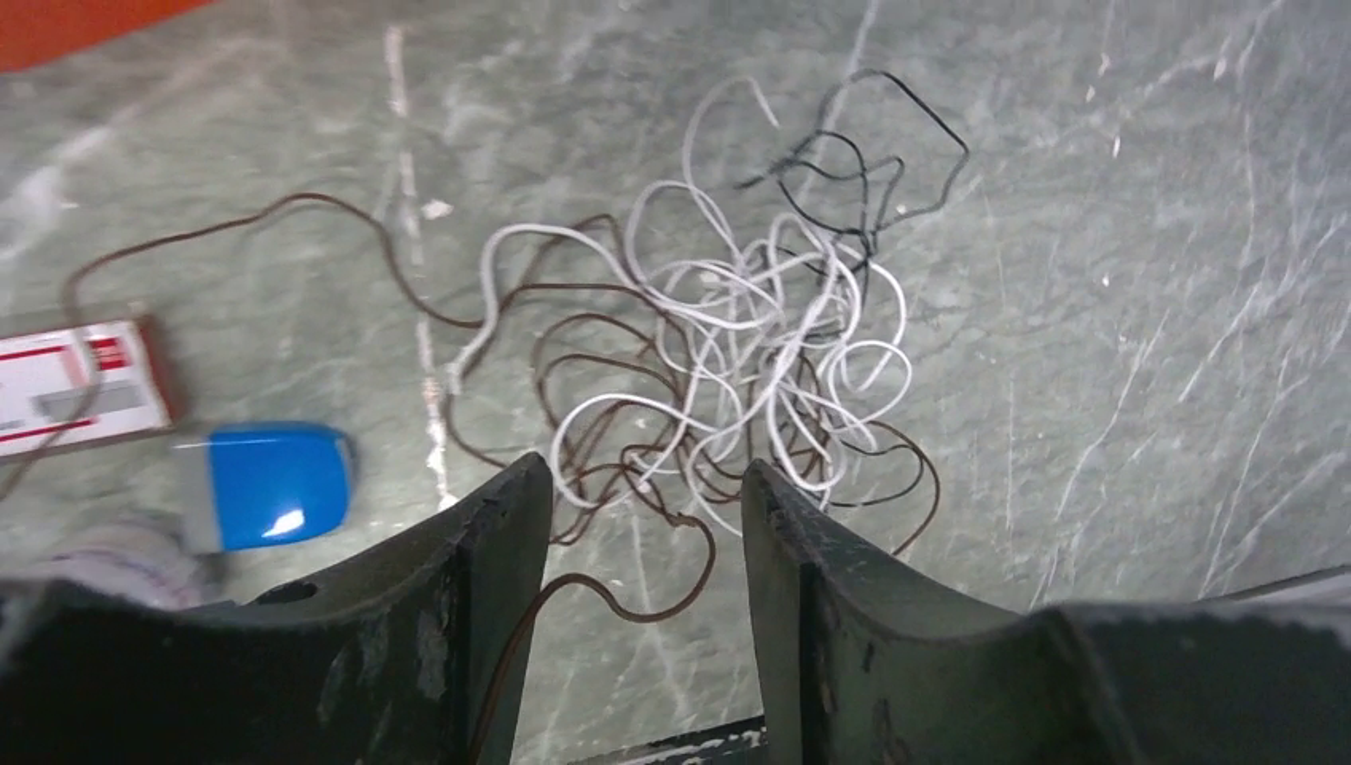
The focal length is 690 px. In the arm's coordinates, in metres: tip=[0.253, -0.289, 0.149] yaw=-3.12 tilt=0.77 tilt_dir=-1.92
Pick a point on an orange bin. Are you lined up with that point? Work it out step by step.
Orange bin: pixel (53, 32)
Where the gripper would land, going straight down: (547, 370)
Error right in the image ~ -0.148 m
Error up in the image ~ 0.111 m
Image right, in the arm's axes = (cos(yaw), sin(yaw)) = (cos(-3.12), sin(-3.12)) = (-1.000, -0.022)
Image up, in the arm's axes = (-sin(yaw), cos(yaw)) = (0.022, -1.000)
Move = error right * image right + error up * image up = -0.148 * (-1.000, -0.022) + 0.111 * (0.022, -1.000) = (0.150, -0.108) m
New position = tip + move = (0.253, -0.289) + (0.150, -0.108) = (0.403, -0.397) m
Length of the move = sqrt(0.150**2 + (-0.108)**2) = 0.185 m
Lined up (within 0.02 m)? 0.185 >= 0.02, so no
